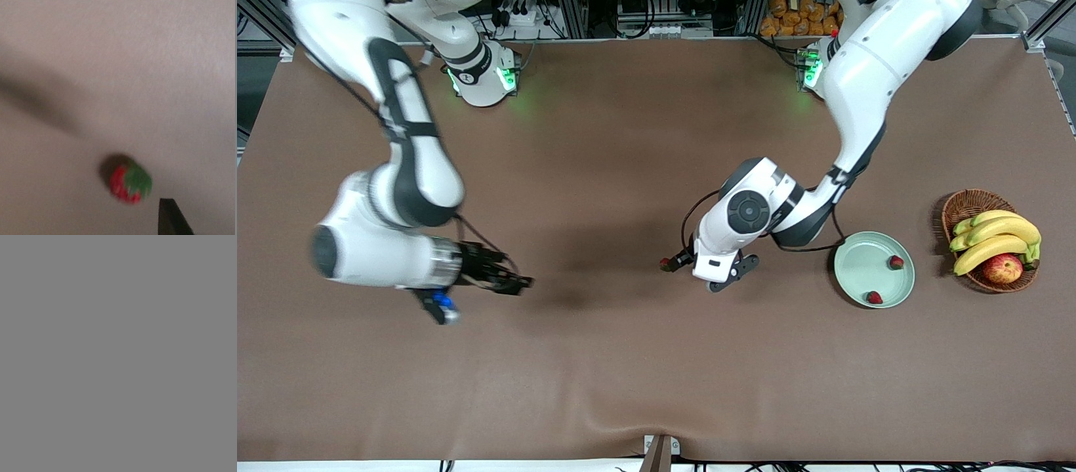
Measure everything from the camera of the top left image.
open gripper how much for the loose strawberry at (131, 181)? Answer: about 31 millimetres
How far off is the loose strawberry at (131, 181) from whoever took this picture? Answer: about 218 millimetres
